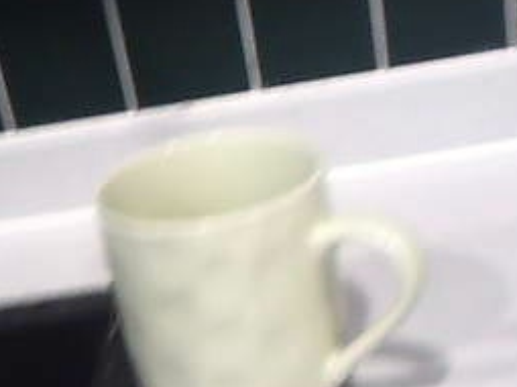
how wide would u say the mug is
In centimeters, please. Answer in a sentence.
A grasp on the mug requires a jaw opening of about 11.9 centimetres.
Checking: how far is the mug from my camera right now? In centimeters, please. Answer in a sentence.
In camera coordinates, the mug has a depth of 31.6 centimetres.
